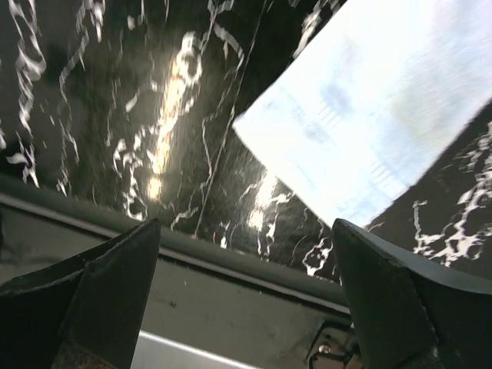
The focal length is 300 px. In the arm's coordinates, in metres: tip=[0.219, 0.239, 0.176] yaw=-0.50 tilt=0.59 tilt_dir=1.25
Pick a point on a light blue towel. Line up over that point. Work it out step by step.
Light blue towel: pixel (392, 80)
Where the gripper would land: (266, 160)
Gap right in the picture ≈ 0.112 m
Gap up in the picture ≈ 0.076 m
Picture right, in the arm's axes = (cos(yaw), sin(yaw)) = (cos(-0.50), sin(-0.50)) = (0.878, -0.479)
Picture up, in the arm's axes = (-sin(yaw), cos(yaw)) = (0.479, 0.878)
Move = gap right · picture right + gap up · picture up = 0.112 · (0.878, -0.479) + 0.076 · (0.479, 0.878) = (0.135, 0.013) m
Goal = tip + move = (0.219, 0.239) + (0.135, 0.013) = (0.354, 0.252) m
Distance to move = √(0.135² + 0.013²) = 0.136 m
Already lined up (within 0.02 m)? 0.136 ≥ 0.02, so no
